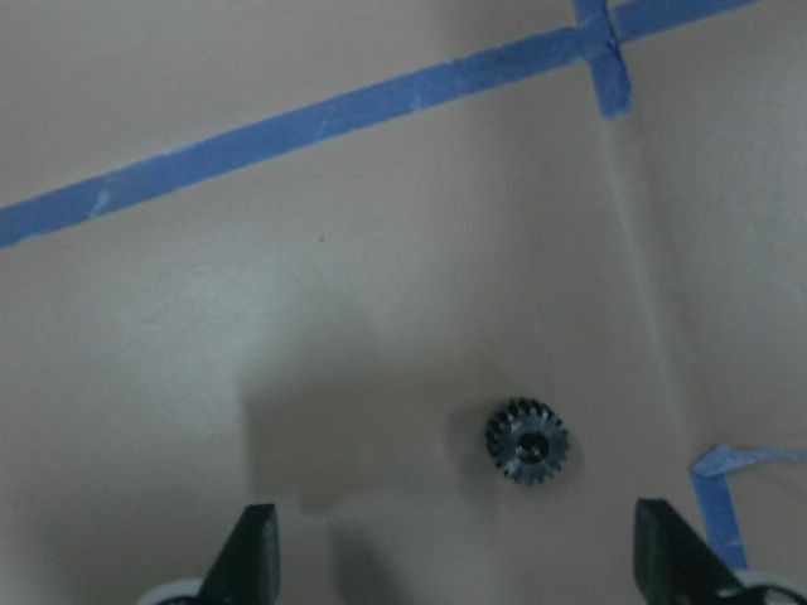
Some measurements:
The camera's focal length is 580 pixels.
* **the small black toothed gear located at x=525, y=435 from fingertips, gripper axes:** 2 cm right / 2 cm up / 1 cm forward
